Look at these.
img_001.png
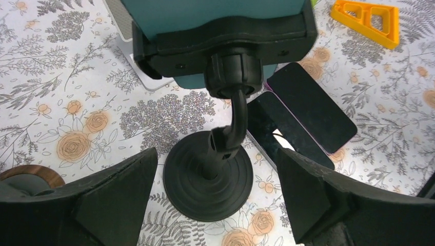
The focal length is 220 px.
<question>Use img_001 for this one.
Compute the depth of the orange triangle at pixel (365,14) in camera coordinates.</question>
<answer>41.4 cm</answer>
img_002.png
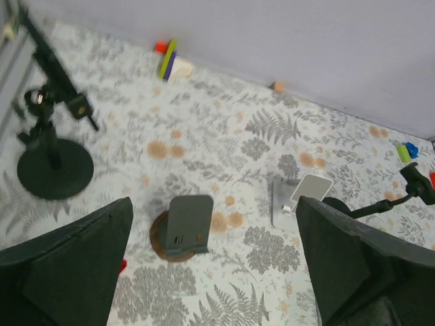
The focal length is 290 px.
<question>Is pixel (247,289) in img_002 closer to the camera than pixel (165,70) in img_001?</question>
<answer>no</answer>
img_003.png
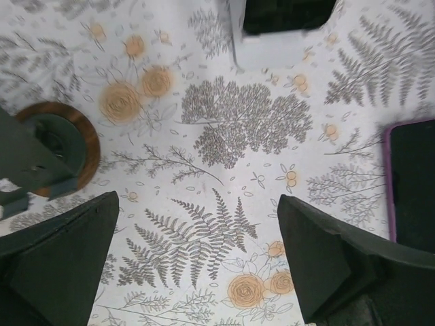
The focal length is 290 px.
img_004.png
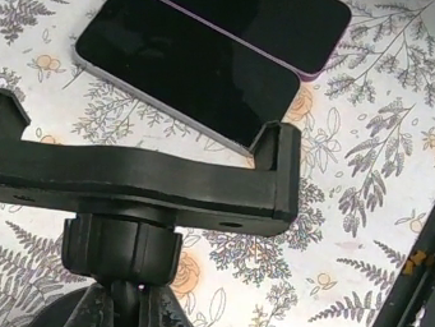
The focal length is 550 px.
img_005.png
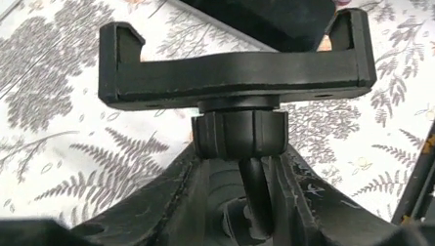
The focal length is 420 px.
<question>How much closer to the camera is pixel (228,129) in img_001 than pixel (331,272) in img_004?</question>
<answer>21.5 cm</answer>
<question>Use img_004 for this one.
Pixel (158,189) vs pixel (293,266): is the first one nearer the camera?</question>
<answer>yes</answer>
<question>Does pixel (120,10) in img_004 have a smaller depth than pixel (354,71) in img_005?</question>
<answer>no</answer>
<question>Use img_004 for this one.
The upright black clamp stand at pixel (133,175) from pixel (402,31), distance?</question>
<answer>36.6 cm</answer>
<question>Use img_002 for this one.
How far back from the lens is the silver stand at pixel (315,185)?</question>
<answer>54.5 cm</answer>
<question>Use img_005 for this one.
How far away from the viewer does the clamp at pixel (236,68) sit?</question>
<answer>10.7 cm</answer>
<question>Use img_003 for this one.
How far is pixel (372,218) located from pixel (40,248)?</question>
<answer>32.7 cm</answer>
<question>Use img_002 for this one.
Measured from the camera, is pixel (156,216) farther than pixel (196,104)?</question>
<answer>no</answer>
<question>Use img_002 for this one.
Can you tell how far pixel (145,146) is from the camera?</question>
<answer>56.4 cm</answer>
